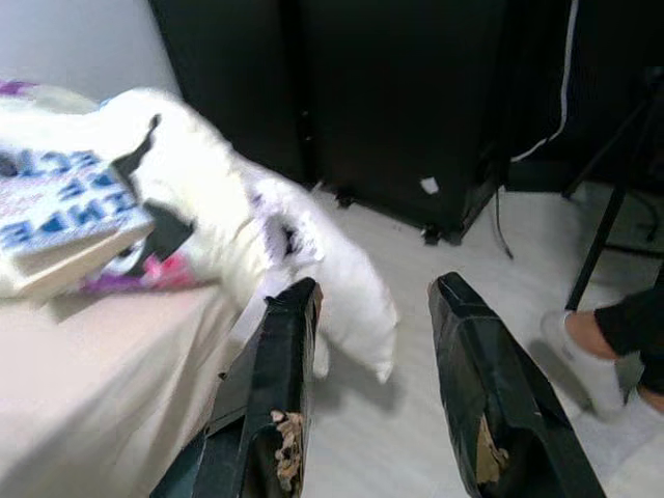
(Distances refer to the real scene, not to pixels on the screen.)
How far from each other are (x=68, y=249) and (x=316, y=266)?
260mm

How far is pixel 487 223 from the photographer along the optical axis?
114.6 cm

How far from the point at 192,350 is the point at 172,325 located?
0.037 meters

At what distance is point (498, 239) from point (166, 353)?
2.958 ft

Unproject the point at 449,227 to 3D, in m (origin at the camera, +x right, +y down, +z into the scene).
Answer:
(0.290, -0.040, 1.051)

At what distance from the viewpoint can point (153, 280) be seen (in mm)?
460

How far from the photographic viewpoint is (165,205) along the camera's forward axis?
0.447 metres

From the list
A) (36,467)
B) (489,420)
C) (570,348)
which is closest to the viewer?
(489,420)

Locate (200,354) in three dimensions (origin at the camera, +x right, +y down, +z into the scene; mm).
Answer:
(-154, 128, 484)

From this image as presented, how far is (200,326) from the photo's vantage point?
0.479m

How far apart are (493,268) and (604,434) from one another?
0.419 metres

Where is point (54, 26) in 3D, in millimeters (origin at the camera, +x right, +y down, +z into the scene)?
(-618, -479, 922)

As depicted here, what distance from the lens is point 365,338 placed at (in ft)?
1.798

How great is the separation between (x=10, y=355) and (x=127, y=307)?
0.384ft

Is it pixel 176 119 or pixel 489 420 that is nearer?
pixel 489 420

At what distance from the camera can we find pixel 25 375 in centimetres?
41.5

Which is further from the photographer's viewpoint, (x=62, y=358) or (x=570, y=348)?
(x=570, y=348)

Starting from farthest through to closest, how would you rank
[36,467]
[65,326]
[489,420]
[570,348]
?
[570,348] → [65,326] → [36,467] → [489,420]

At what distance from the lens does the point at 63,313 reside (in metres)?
0.467

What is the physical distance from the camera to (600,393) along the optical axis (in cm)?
70.0

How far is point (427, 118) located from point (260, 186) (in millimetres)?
532

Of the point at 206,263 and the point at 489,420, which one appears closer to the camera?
the point at 489,420

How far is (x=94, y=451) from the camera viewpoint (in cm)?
40.1
